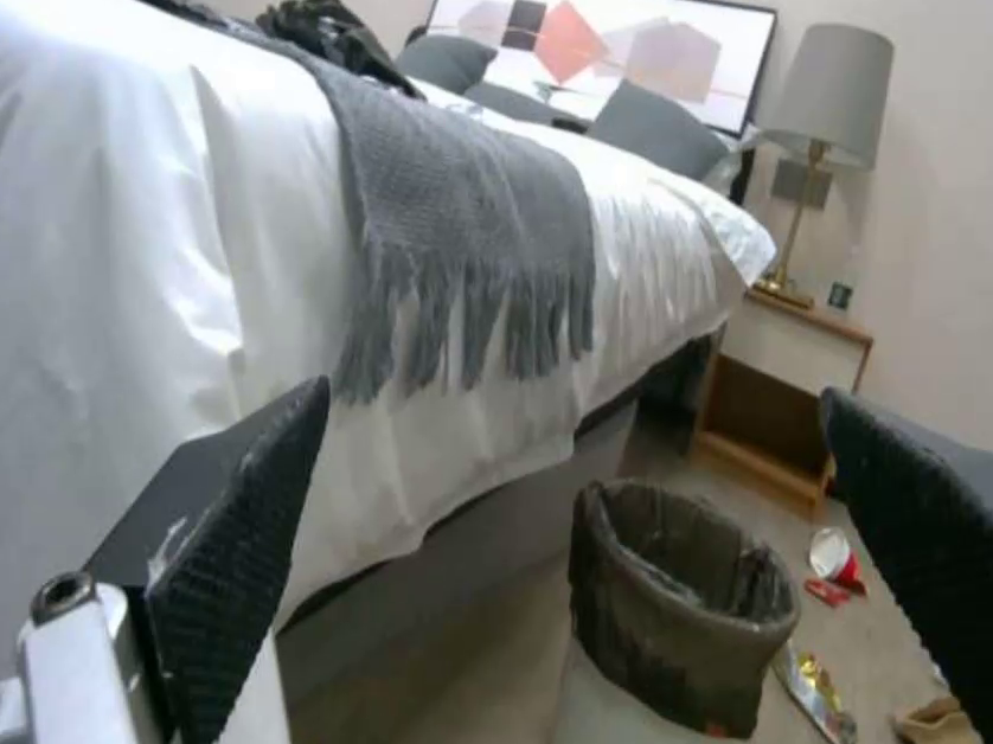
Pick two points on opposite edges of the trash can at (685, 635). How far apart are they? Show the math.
True size ≈ 21.3 cm
Edge pixels: (572, 624), (782, 645)
Size in the image = √((782 − 572)² + (645 − 624)²) = 211 px
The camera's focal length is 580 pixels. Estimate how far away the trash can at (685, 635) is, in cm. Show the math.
Depth = focal length × true size ÷ size in the image = 580 × 21.3 ÷ 211 = 58.5 cm
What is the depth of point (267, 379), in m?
0.343
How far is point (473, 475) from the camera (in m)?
0.620
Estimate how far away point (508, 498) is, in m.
0.884
